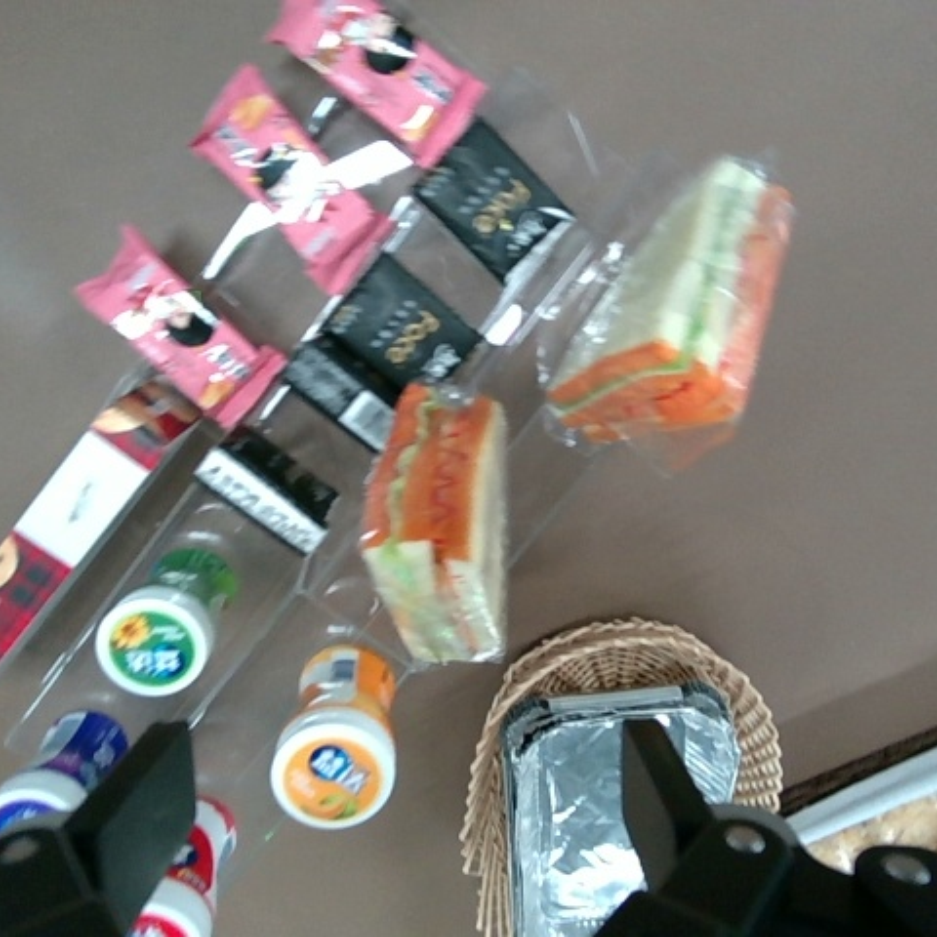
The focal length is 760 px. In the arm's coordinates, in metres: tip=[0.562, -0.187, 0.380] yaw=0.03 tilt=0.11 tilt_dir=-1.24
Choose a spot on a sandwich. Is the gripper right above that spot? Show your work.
Sandwich: pixel (442, 526)
Where the gripper would land: (425, 524)
Offset right in the image: about 0.006 m
Offset up in the image: about -0.002 m
Image right, in the arm's axes = (cos(yaw), sin(yaw)) = (cos(0.03), sin(0.03)) = (1.000, 0.030)
Image up, in the arm's axes = (-sin(yaw), cos(yaw)) = (-0.030, 1.000)
Move = offset right * image right + offset up * image up = 0.006 * (1.000, 0.030) + (-0.002) * (-0.030, 1.000) = (0.006, -0.002) m
Goal = tip + move = (0.562, -0.187) + (0.006, -0.002) = (0.568, -0.189) m
Length of the move = sqrt(0.006^2 + (-0.002)^2) = 0.006 m
Lined up (within 0.02 m)? 0.006 < 0.02, so yes
